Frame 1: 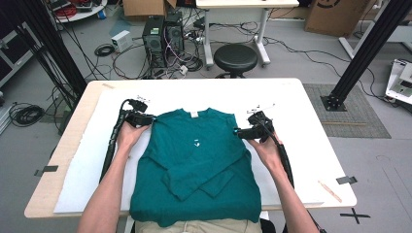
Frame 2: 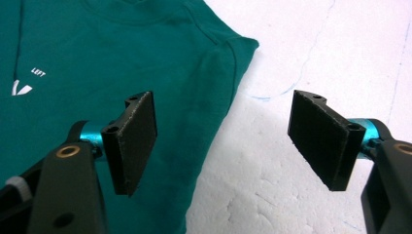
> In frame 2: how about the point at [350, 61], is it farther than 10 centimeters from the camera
yes
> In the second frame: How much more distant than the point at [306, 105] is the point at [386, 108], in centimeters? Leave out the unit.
6.7
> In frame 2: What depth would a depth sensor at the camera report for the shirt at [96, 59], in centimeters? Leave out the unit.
18.0
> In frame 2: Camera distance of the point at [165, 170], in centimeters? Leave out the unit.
13.9
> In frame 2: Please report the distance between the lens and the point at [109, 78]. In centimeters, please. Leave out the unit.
17.1
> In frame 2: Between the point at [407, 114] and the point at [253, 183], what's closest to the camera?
point at [253, 183]
